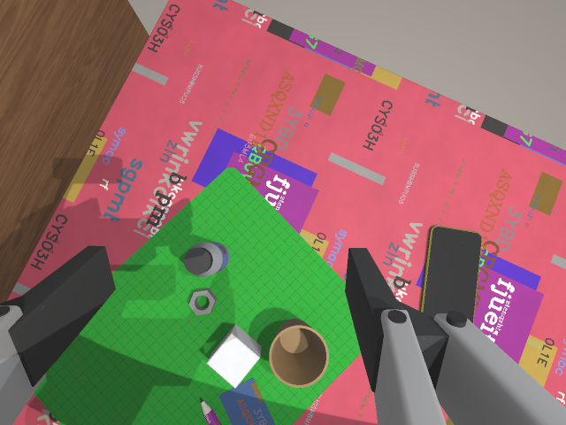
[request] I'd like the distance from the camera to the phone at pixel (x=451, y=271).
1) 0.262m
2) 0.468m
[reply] 2
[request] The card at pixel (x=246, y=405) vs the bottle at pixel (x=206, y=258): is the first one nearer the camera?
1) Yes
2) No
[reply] 2
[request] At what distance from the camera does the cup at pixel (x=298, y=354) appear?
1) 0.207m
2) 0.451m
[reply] 2
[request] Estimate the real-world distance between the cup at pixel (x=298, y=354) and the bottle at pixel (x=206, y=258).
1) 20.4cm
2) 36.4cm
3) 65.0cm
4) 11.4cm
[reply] 1
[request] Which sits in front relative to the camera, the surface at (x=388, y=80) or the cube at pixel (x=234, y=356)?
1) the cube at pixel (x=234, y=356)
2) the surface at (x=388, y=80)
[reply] 1
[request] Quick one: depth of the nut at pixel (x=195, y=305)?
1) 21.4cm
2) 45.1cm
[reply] 2
